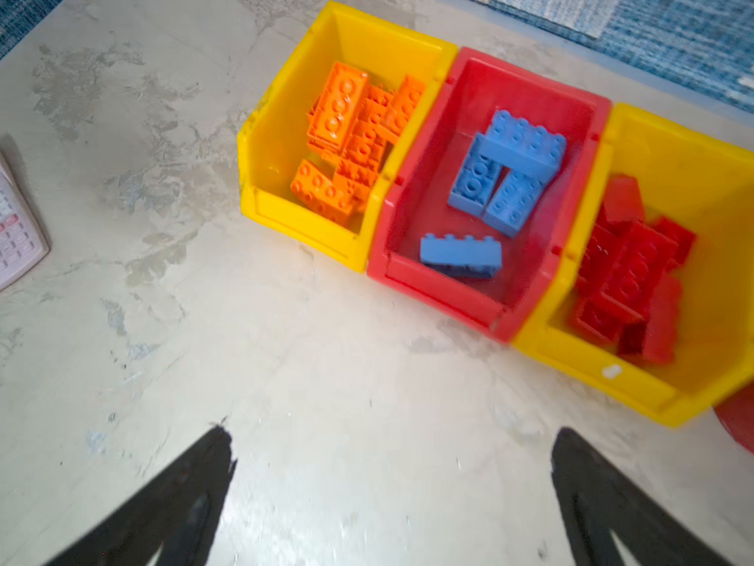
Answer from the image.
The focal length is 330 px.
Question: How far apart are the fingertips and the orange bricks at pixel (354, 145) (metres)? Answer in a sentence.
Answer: Right now, the orange bricks at pixel (354, 145) is 0.245 metres from the gripper tips.

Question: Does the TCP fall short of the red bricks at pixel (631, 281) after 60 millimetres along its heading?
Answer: Yes.

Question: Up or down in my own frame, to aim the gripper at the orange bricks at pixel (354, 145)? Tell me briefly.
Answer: You'd move up.

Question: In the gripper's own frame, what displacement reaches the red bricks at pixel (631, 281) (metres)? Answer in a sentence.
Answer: Move the gripper 0.174 metres right, 0.024 metres down and 0.143 metres forward.

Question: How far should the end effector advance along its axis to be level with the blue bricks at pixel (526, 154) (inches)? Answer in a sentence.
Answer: Measured along the approach axis, the fingertips are short of the blue bricks at pixel (526, 154) by 8.5 inches.

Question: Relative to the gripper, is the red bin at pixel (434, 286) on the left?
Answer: No.

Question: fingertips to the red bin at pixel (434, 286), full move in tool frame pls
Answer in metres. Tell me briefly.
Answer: Shift 0.035 metres right, 0.033 metres down and 0.153 metres forward.

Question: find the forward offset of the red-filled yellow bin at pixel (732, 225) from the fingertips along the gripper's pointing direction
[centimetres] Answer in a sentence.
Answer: The forward distance from the fingertips along the gripper's axis to the red-filled yellow bin at pixel (732, 225) is 15.8 centimetres.

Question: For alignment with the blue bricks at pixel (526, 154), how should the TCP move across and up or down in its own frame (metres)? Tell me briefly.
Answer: Move 0.113 metres right and 0.047 metres up.

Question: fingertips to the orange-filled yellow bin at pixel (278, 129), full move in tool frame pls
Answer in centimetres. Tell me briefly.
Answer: Go 9.0 centimetres left, 6.3 centimetres up and 23.1 centimetres forward.

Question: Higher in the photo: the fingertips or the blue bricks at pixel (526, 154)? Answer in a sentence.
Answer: The blue bricks at pixel (526, 154) is higher in the photo.

